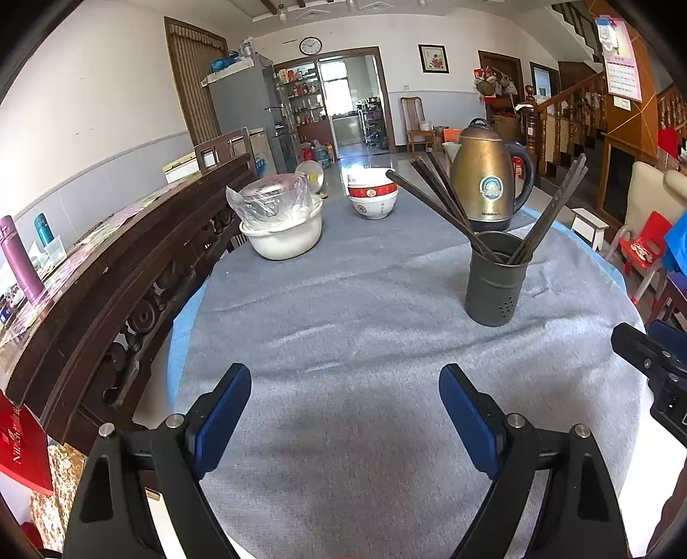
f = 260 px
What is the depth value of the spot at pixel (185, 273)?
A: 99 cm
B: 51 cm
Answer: B
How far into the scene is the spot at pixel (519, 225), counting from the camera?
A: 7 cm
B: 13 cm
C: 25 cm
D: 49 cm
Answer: D
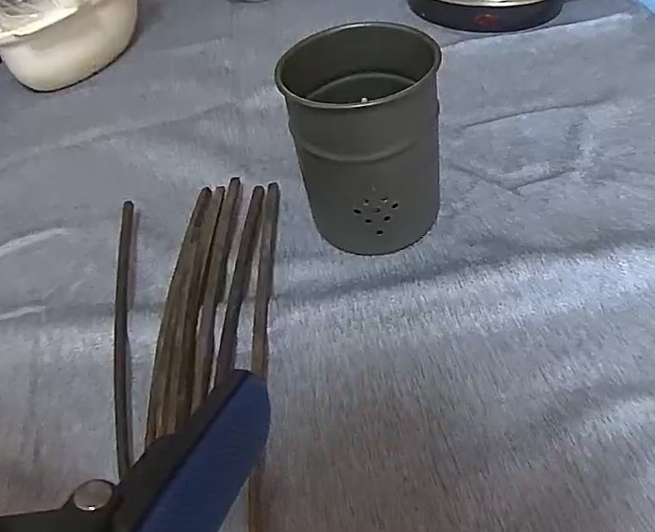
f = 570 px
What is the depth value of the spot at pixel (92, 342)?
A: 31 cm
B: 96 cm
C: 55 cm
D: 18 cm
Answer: A
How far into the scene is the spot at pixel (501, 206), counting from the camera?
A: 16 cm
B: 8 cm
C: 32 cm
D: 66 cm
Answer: C
